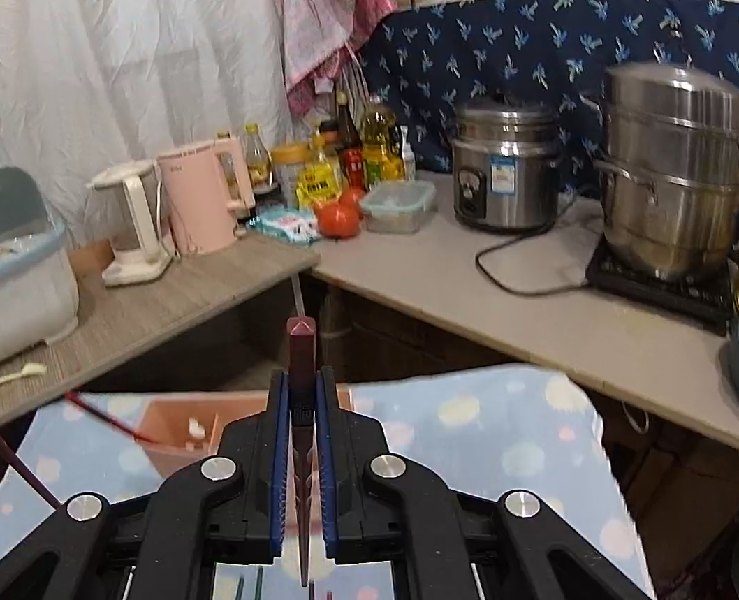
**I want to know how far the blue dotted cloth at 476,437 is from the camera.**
~0.464 m

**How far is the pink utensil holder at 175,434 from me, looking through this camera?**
~0.382 m

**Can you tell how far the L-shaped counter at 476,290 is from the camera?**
~0.718 m

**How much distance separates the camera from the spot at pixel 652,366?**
~0.508 m

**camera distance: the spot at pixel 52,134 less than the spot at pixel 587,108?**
yes

